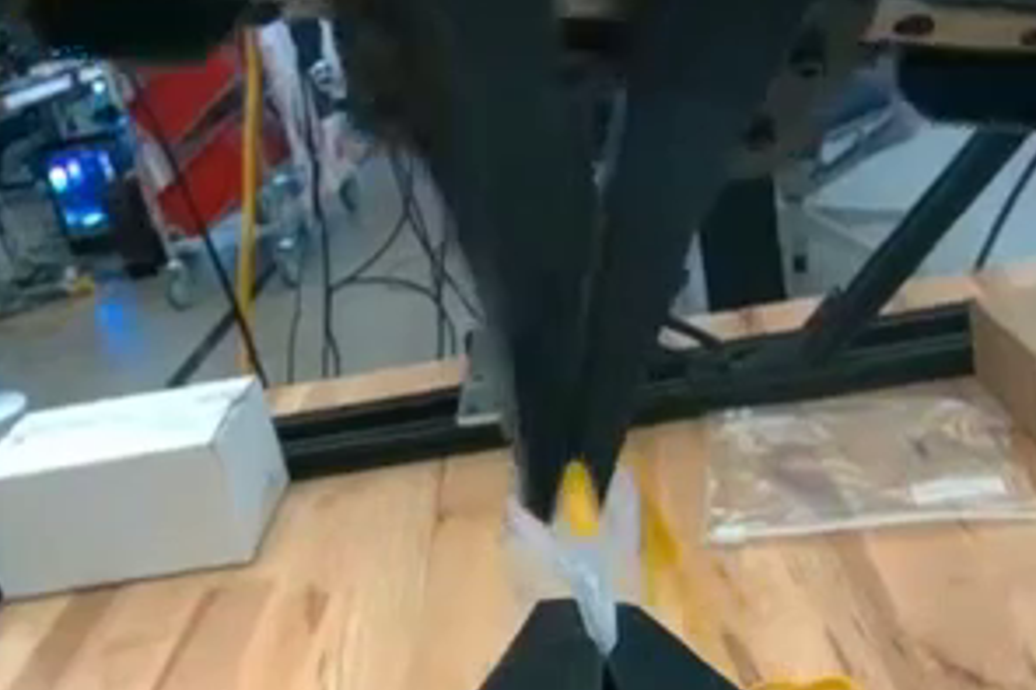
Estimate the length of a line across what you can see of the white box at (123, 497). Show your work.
Real size ~ 11.1 cm
Edge pixels: (107, 400), (137, 576)
Size in pixels = sqrt((137 - 107)**2 + (576 - 400)**2) = 179 px
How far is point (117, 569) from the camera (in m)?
0.66
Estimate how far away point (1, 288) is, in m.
4.06
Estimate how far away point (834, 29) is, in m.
0.15
